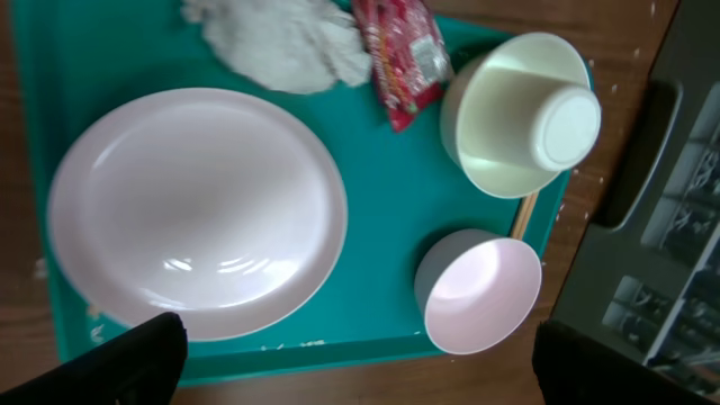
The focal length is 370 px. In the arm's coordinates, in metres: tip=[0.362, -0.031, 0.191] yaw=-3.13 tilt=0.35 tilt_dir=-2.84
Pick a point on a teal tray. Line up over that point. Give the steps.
Teal tray: at (108, 51)
Spot straight below the gripper: (273, 163)
Gap right in the image ≈ -0.090 m
Gap up in the image ≈ 0.074 m
Image right, in the arm's axes = (cos(yaw), sin(yaw)) = (cos(-3.13), sin(-3.13)) = (-1.000, -0.012)
Image up, in the arm's axes = (-sin(yaw), cos(yaw)) = (0.012, -1.000)
Move = gap right × image right + gap up × image up = -0.090 × (-1.000, -0.012) + 0.074 × (0.012, -1.000) = (0.091, -0.073) m
Goal = tip + move = (0.362, -0.031) + (0.091, -0.073) = (0.453, -0.104) m
Distance to move = √(0.091² + (-0.073)²) = 0.117 m
Lined up before moving (within 0.02 m)? 0.117 ≥ 0.02, so no
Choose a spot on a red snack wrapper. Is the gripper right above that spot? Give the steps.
Red snack wrapper: at (396, 21)
Spot straight below the gripper: (273, 163)
Gap right in the image ≈ 0.084 m
Gap up in the image ≈ 0.093 m
Image right, in the arm's axes = (cos(yaw), sin(yaw)) = (cos(-3.13), sin(-3.13)) = (-1.000, -0.012)
Image up, in the arm's axes = (-sin(yaw), cos(yaw)) = (0.012, -1.000)
Move = gap right × image right + gap up × image up = 0.084 × (-1.000, -0.012) + 0.093 × (0.012, -1.000) = (-0.083, -0.094) m
Goal = tip + move = (0.362, -0.031) + (-0.083, -0.094) = (0.279, -0.125) m
Distance to move = √((-0.083)² + (-0.094)²) = 0.125 m
Lined up (within 0.02 m)? 0.125 ≥ 0.02, so no
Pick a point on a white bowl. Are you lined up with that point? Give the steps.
White bowl: at (478, 277)
Spot straight below the gripper: (273, 163)
Gap right in the image ≈ 0.195 m
Gap up in the image ≈ -0.135 m
Image right, in the arm's axes = (cos(yaw), sin(yaw)) = (cos(-3.13), sin(-3.13)) = (-1.000, -0.012)
Image up, in the arm's axes = (-sin(yaw), cos(yaw)) = (0.012, -1.000)
Move = gap right × image right + gap up × image up = 0.195 × (-1.000, -0.012) + (-0.135) × (0.012, -1.000) = (-0.197, 0.133) m
Goal = tip + move = (0.362, -0.031) + (-0.197, 0.133) = (0.165, 0.102) m
Distance to move = √((-0.197)² + 0.133²) = 0.238 m
Lined up (within 0.02 m)? 0.238 ≥ 0.02, so no
